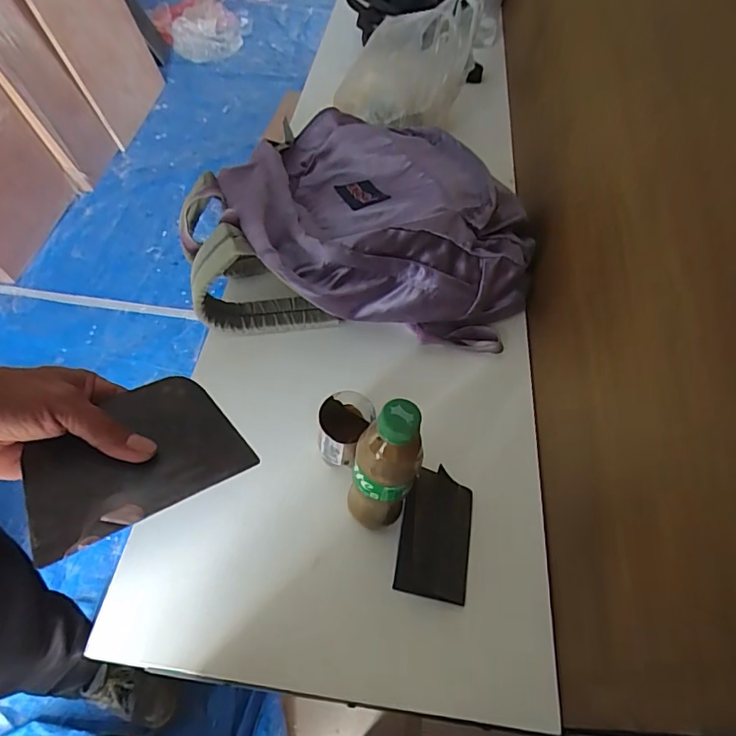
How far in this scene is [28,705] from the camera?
0.999 metres

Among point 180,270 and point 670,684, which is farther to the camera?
point 180,270

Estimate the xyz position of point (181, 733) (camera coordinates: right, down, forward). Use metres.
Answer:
(-0.389, 0.761, 1.029)

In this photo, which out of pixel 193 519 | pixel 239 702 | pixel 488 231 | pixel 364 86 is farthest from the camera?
pixel 239 702

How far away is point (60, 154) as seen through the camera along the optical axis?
1780mm

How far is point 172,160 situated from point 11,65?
23.91 inches

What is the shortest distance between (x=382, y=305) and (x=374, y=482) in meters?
0.254

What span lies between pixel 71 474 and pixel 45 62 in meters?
2.016

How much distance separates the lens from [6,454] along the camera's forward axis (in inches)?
12.89

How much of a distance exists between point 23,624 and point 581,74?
1.390 m

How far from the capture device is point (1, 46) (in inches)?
61.04

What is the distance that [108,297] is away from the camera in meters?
1.620

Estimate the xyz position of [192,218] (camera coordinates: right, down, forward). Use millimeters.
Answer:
(-209, -178, 593)

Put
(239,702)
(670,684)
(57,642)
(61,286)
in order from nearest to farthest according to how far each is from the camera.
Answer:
(670,684) → (57,642) → (239,702) → (61,286)

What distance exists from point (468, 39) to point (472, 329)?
58.9cm

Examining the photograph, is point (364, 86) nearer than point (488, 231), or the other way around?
point (488, 231)

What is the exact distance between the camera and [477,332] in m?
0.657

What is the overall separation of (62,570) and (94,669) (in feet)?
1.167

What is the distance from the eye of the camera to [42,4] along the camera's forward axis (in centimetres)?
167.0

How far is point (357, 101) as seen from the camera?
2.865 feet

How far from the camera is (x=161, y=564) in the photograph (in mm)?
509

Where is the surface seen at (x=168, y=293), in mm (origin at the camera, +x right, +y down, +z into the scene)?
(-661, -248, 1644)

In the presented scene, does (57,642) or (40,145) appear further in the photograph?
(40,145)
